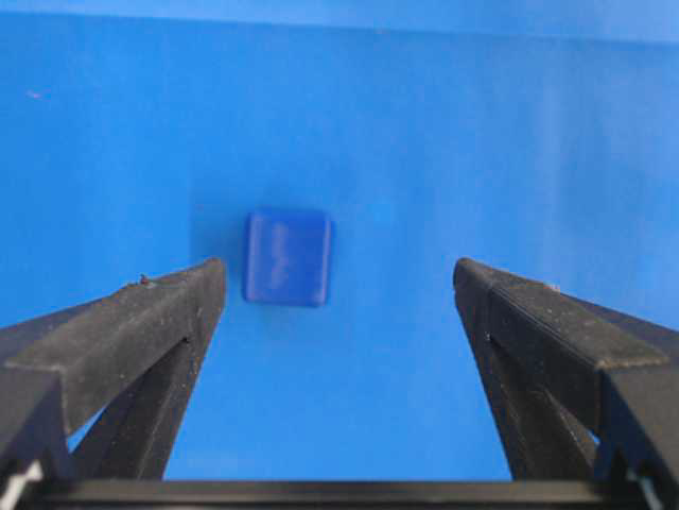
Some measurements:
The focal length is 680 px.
[request] Which sits in front relative to the camera, the spot at pixel [587, 439] or the spot at pixel [125, 197]?
[reply] the spot at pixel [587, 439]
[request] How much distance separates the camera from the spot at pixel [357, 53]?
[reply] ~32.7cm
[request] Say whether the blue block near [286, 256] is located less than 46cm from the camera that shot this.
[reply] yes
